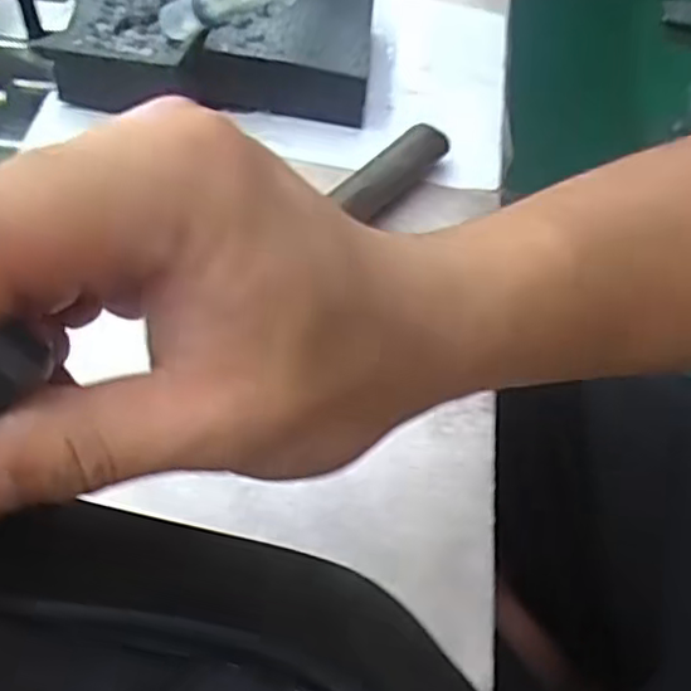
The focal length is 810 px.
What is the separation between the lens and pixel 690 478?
1.546 feet

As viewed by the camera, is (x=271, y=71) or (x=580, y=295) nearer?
(x=580, y=295)

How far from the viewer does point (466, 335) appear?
205 mm

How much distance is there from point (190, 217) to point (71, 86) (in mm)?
329

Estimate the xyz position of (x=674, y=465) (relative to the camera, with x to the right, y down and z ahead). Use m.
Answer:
(0.194, 0.071, 0.472)

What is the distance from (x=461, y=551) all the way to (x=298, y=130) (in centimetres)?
25.2

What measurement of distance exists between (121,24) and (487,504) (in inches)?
12.80

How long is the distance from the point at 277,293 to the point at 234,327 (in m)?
0.011

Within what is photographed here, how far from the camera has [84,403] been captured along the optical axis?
165 mm

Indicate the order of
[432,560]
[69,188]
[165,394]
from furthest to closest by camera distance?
1. [432,560]
2. [165,394]
3. [69,188]

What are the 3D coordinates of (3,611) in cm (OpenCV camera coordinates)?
(-6.8, 5.3, 15.6)

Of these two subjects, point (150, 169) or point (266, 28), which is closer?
point (150, 169)

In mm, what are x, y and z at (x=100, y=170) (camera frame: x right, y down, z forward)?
(-45, -31, 151)

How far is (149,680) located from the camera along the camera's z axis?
0.167m

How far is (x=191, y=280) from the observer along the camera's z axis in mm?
163

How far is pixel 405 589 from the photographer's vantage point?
0.283 meters

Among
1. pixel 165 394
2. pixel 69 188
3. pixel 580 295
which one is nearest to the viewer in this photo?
pixel 69 188

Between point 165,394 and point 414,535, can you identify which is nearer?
point 165,394

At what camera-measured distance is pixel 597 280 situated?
0.735ft

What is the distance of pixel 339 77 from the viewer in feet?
1.421

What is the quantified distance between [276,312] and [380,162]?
24.7 centimetres

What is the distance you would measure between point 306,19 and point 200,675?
37.5 cm

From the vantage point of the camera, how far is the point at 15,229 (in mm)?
146
